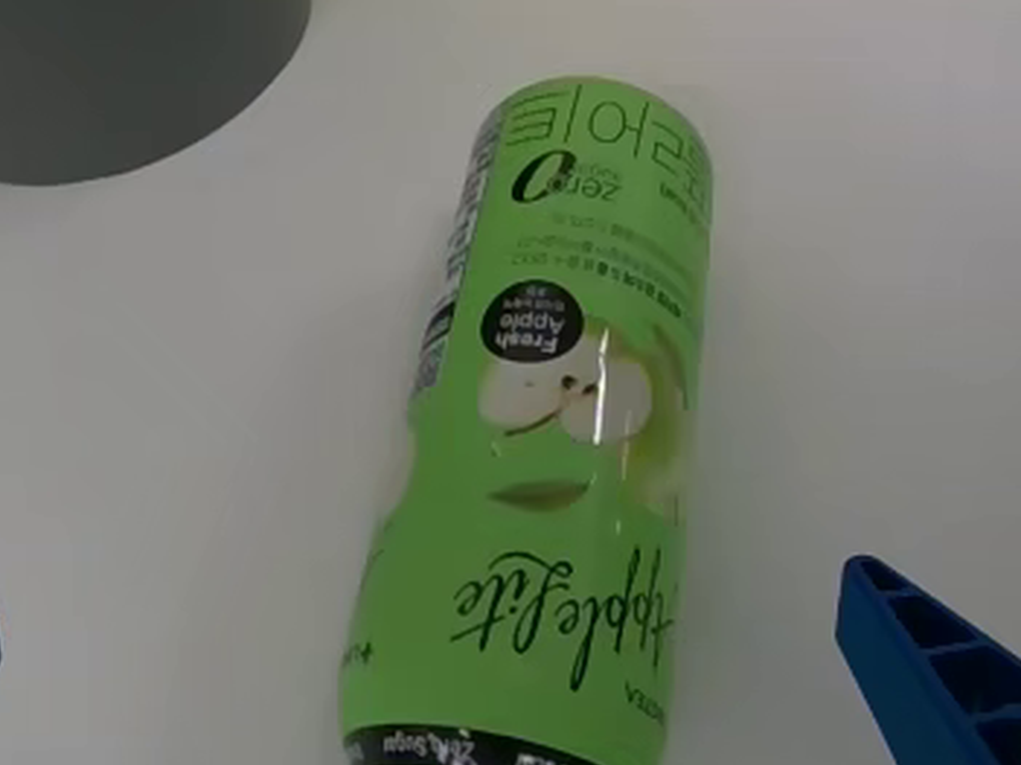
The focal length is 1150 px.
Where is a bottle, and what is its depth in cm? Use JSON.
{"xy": [548, 478], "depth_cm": 21.6}
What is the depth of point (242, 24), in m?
0.378
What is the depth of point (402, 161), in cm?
36.7
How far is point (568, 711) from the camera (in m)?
0.193
